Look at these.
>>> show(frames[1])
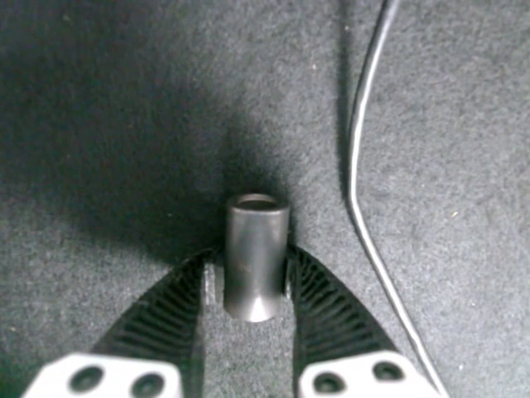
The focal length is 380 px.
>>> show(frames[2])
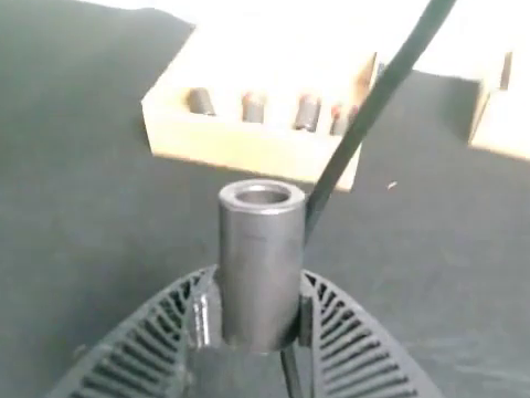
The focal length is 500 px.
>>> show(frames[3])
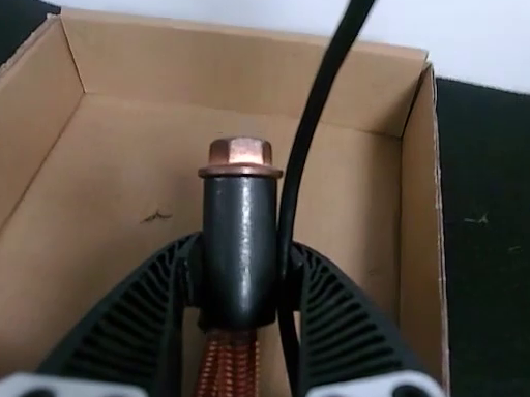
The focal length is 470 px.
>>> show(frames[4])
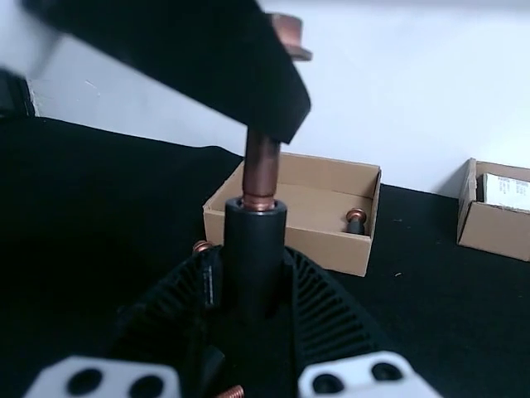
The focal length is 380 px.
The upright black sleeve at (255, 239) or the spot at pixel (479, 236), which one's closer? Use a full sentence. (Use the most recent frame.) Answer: Comparing the spot at pixel (479, 236) and the upright black sleeve at (255, 239), the smaller distance from the camera belongs to the upright black sleeve at (255, 239).
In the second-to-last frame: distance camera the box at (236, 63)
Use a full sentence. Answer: Looking through the camera, the box at (236, 63) is about 23.5 cm away.
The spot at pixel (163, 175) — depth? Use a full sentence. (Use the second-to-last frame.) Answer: The spot at pixel (163, 175) sits 23.6 cm from the camera.
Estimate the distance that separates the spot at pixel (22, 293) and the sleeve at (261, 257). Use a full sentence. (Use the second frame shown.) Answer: A straight line from the spot at pixel (22, 293) to the sleeve at (261, 257) would be 23.8 cm long.
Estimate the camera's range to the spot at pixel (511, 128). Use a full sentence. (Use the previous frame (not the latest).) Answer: Looking through the camera, the spot at pixel (511, 128) is about 24.5 cm away.
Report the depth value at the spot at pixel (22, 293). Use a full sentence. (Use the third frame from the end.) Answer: From the lens, the spot at pixel (22, 293) is about 29.8 cm away.
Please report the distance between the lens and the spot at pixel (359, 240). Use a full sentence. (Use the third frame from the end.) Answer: The range from the camera to the spot at pixel (359, 240) is 34.1 cm.
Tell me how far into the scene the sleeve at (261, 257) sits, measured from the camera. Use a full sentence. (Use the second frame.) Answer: Relative to the camera, the sleeve at (261, 257) sits at a depth of 11.4 cm.
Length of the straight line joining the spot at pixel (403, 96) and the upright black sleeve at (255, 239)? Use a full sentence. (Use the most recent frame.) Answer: As the crow flies, the spot at pixel (403, 96) to the upright black sleeve at (255, 239) is 37.2 cm.
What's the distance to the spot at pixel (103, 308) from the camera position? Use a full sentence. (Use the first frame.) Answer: The distance from the camera to the spot at pixel (103, 308) is 12.7 cm.
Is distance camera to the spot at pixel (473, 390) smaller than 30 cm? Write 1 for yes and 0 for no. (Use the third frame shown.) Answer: 1
